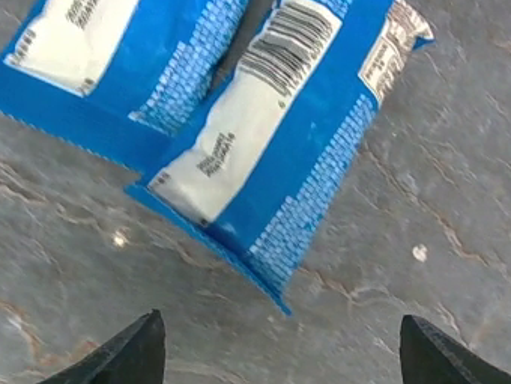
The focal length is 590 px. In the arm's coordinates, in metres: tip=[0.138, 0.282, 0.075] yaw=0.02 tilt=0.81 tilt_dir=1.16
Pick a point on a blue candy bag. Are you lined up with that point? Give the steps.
Blue candy bag: pixel (113, 56)
Where the gripper would land, going straight down: (208, 281)
Offset right in the image ≈ -0.033 m
Offset up in the image ≈ 0.071 m
Image right, in the arm's axes = (cos(yaw), sin(yaw)) = (cos(0.02), sin(0.02)) = (1.000, 0.020)
Image up, in the arm's axes = (-sin(yaw), cos(yaw)) = (-0.020, 1.000)
Move = offset right * image right + offset up * image up = -0.033 * (1.000, 0.020) + 0.071 * (-0.020, 1.000) = (-0.034, 0.070) m
Target = tip + move = (0.138, 0.282) + (-0.034, 0.070) = (0.104, 0.352) m
Length of the move = sqrt((-0.034)^2 + 0.070^2) = 0.078 m
Lined up (within 0.02 m)? 0.078 >= 0.02, so no
